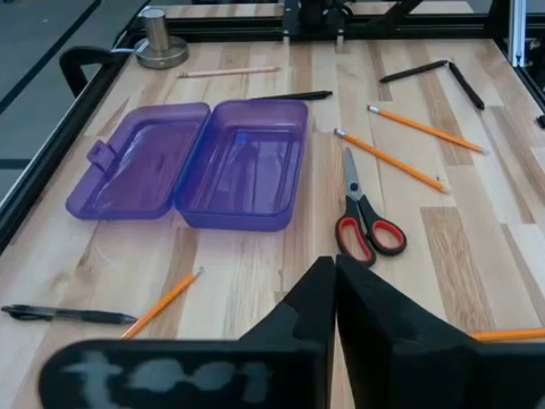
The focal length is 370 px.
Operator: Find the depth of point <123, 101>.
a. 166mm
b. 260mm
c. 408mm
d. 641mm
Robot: d
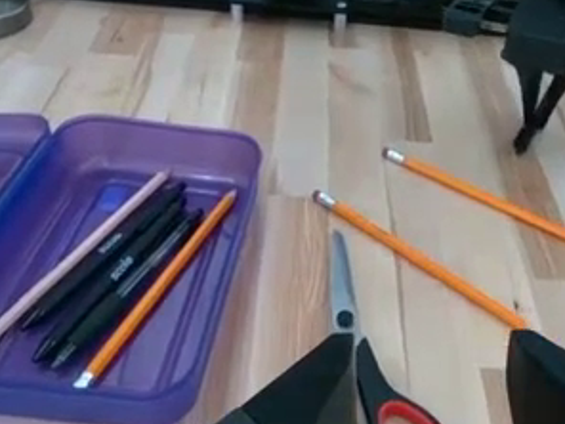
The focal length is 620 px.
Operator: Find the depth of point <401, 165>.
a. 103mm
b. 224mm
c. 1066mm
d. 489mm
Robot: d
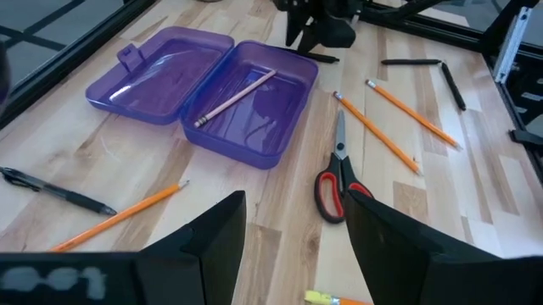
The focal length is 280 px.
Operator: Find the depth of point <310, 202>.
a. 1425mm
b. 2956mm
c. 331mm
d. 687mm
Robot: c
